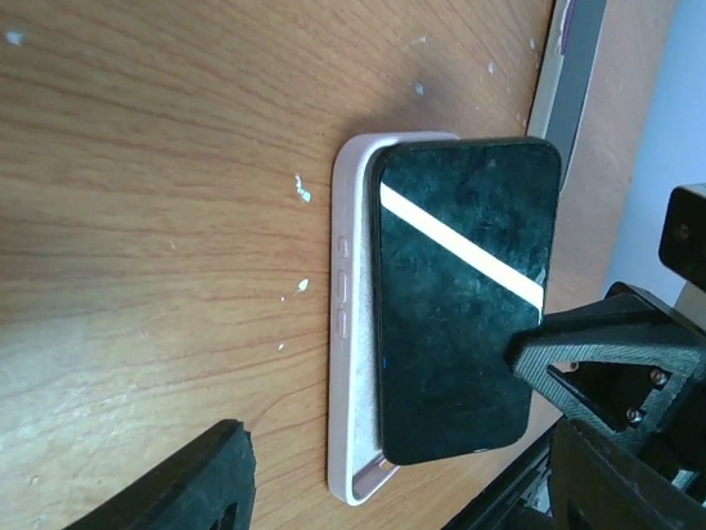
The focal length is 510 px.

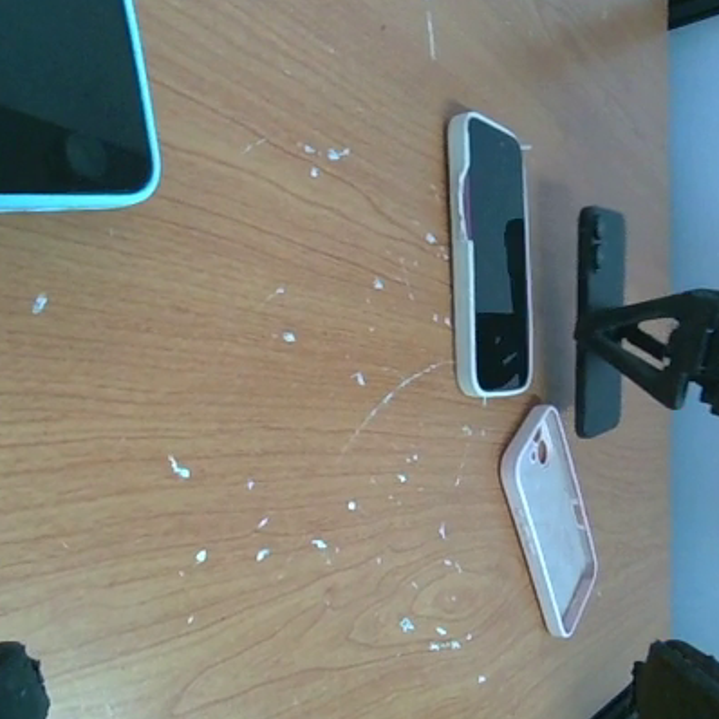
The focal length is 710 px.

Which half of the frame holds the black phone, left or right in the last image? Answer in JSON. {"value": "right"}
